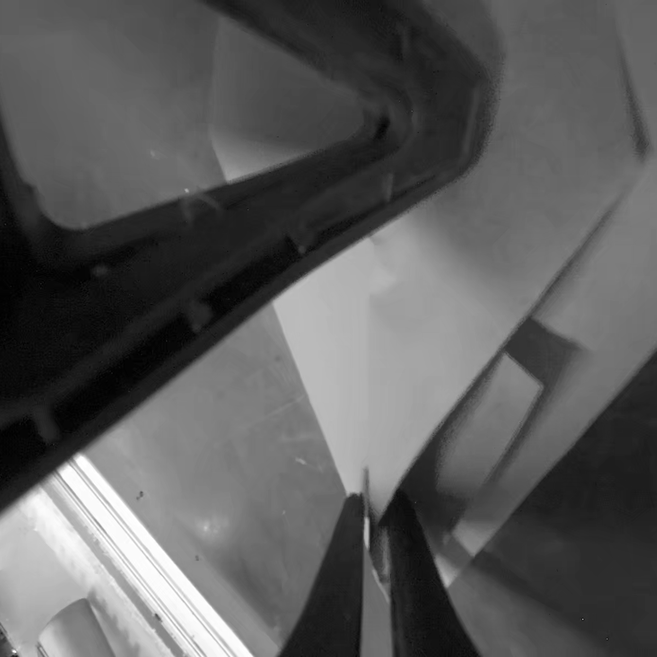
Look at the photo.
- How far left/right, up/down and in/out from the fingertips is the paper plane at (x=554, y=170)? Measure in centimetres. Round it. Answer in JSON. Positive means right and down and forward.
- {"right_cm": 3, "down_cm": -8, "forward_cm": 0}
